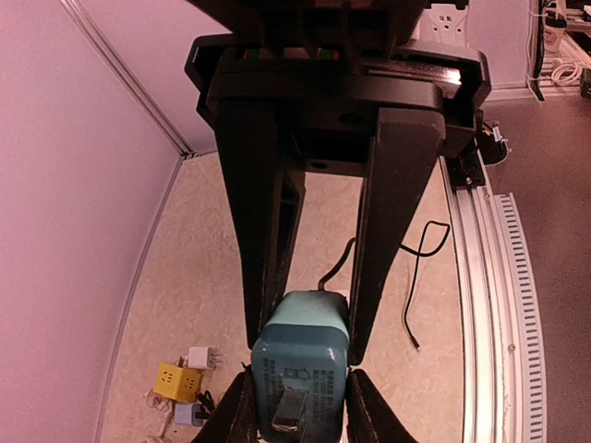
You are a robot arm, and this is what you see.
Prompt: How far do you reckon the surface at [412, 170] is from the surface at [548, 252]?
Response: Around 20.8 inches

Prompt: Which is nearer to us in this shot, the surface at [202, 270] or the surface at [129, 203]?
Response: The surface at [202, 270]

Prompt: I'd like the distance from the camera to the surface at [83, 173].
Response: Around 25.5 inches

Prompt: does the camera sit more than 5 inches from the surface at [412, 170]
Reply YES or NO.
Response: NO

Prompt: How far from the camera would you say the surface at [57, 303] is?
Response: Around 21.5 inches

